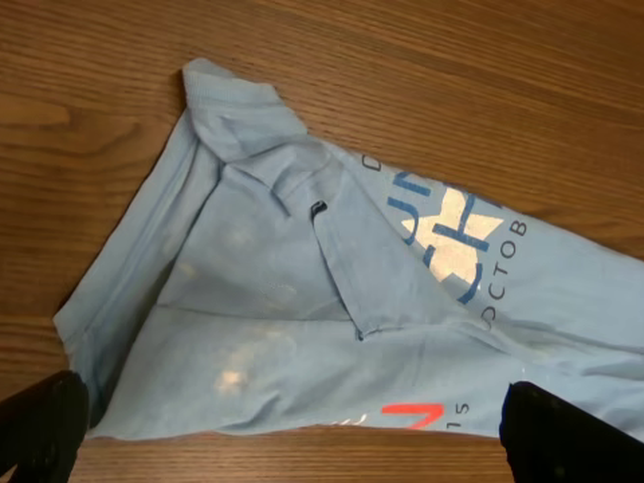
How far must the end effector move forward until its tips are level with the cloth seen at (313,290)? ~0.175 m.
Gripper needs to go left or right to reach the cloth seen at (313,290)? Right.
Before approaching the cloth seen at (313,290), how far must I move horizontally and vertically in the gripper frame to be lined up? 0.010 m right, 0.084 m down.
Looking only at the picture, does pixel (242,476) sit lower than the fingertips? Yes.
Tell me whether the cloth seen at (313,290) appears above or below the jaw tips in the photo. Above.
